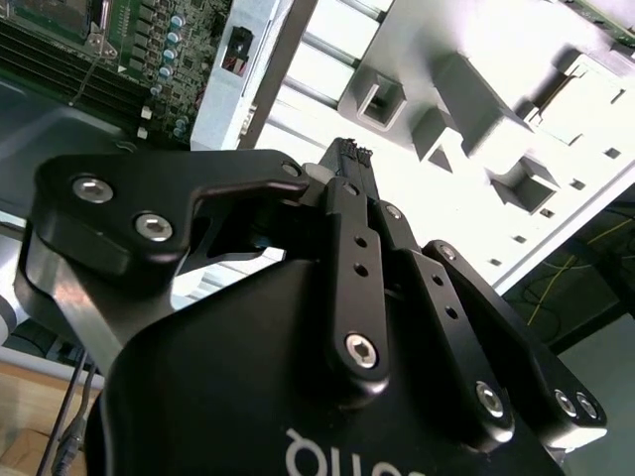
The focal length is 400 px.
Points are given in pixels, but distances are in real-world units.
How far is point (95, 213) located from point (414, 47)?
0.310 metres

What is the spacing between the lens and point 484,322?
0.362 feet

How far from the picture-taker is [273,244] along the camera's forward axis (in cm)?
11.6

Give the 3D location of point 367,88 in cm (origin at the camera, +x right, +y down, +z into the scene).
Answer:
(4.1, -11.7, 31.0)

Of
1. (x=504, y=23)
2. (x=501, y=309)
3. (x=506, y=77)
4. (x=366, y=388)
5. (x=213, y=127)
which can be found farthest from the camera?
(x=506, y=77)

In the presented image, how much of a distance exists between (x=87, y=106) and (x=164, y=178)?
0.323m

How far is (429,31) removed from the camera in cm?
30.7

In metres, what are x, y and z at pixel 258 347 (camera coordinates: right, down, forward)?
(-0.010, 0.020, 0.069)

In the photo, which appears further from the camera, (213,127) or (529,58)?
(529,58)

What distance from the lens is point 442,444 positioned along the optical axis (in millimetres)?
71

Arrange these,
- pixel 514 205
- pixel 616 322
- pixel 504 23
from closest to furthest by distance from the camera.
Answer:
pixel 504 23 → pixel 514 205 → pixel 616 322

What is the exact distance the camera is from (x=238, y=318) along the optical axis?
0.072 metres

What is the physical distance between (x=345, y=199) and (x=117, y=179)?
63 mm

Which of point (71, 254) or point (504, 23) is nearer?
point (71, 254)

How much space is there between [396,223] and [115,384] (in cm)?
9.5

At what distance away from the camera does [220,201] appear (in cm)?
9.7

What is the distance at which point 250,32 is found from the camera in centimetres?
16.4

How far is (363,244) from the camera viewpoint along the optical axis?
10.3 cm

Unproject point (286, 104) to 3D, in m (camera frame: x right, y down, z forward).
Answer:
(-0.026, -0.119, 0.354)

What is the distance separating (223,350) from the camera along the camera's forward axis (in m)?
0.066

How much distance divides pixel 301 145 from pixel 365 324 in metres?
0.321

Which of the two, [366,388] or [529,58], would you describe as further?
[529,58]

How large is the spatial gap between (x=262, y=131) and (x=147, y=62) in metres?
0.110
